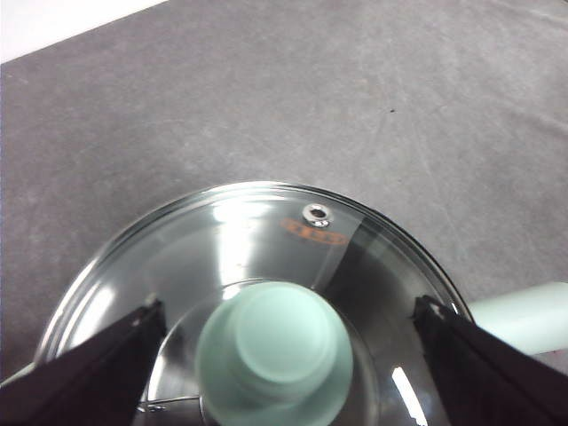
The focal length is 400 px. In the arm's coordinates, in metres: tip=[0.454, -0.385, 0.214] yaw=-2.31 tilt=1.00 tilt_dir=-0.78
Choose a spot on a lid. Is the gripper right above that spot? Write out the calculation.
Lid: pixel (222, 240)
Spot straight below the gripper: (293, 310)
Error right in the image ≈ -0.030 m
Error up in the image ≈ 0.047 m
Image right, in the arm's axes = (cos(yaw), sin(yaw)) = (cos(-2.31), sin(-2.31)) = (-0.674, -0.739)
Image up, in the arm's axes = (-sin(yaw), cos(yaw)) = (0.739, -0.674)
Move = error right × image right + error up × image up = -0.030 × (-0.674, -0.739) + 0.047 × (0.739, -0.674) = (0.055, -0.010) m
Goal = tip + move = (0.454, -0.385) + (0.055, -0.010) = (0.509, -0.395) m
Distance to move = √(0.055² + (-0.010)²) = 0.056 m
Lined up (within 0.02 m)? 0.056 ≥ 0.02, so no
